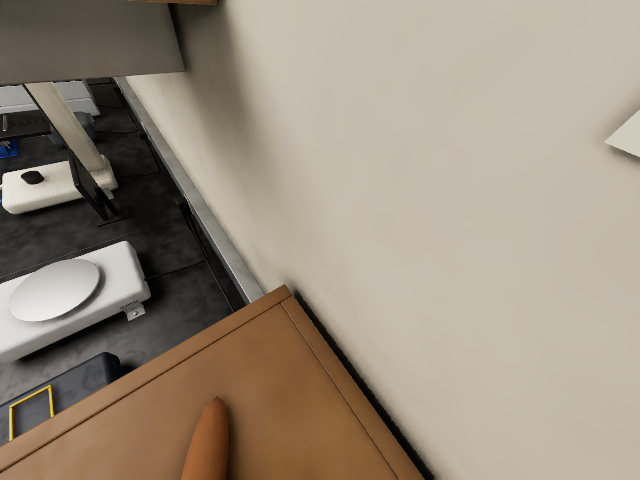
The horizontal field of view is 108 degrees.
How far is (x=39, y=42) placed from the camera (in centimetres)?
20.6

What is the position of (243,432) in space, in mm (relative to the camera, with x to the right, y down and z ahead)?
(-64, 160, 196)

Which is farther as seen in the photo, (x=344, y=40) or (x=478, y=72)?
(x=344, y=40)

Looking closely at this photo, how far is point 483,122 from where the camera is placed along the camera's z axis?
2.81 inches

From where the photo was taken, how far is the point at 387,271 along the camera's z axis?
0.14 metres

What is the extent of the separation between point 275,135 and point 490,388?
0.20m

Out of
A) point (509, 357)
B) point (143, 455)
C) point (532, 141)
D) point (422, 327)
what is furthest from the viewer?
point (143, 455)

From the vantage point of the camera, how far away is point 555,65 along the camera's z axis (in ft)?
0.18

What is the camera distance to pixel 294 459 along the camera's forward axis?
0.19 meters

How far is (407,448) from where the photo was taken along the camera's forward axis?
8.68 inches

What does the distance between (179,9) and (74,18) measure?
0.09m

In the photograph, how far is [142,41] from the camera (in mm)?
243

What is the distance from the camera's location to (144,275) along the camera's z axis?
712 millimetres

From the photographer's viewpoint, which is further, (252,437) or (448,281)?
(252,437)

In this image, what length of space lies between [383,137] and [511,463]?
17.5 centimetres

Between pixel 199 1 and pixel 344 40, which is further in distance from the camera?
pixel 199 1

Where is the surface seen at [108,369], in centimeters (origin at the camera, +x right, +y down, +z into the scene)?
(-45.0, 27.5, 50.0)

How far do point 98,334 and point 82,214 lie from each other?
48.4 cm

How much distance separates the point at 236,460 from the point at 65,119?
1.08 m

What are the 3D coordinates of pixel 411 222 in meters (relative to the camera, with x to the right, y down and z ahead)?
(0.042, -0.008, 0.109)

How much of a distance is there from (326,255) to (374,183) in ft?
0.29

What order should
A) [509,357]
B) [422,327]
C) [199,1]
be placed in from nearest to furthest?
[509,357], [422,327], [199,1]

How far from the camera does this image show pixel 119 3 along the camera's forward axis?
0.22 m
